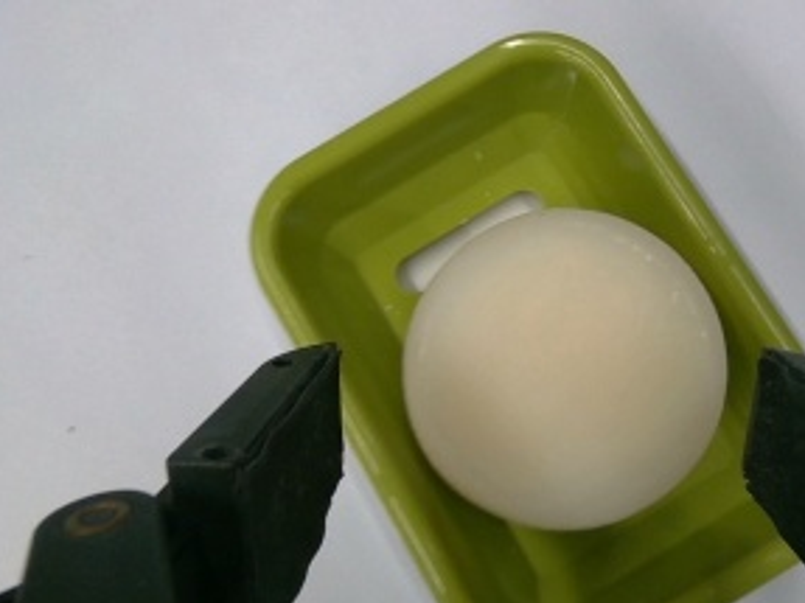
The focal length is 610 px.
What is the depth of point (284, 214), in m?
0.134
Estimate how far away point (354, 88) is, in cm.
17.3
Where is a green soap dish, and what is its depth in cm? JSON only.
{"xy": [354, 211], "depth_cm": 15.0}
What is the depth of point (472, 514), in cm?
14.2
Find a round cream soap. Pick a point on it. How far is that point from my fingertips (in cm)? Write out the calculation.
Where the fingertips would meet: at (532, 371), depth ≈ 11.2 cm
Round cream soap: at (565, 368), depth ≈ 11.7 cm
Ahead = object depth - fingertip depth = 11.7 - 11.2 = 0.5 cm
Right of the fingertips ≈ 0.7 cm
Down from the fingertips ≈ 0.0 cm
Distance = √(ahead² + right² + down²) = √(0.5² + 0.7² + 0.0²) = 0.9 cm
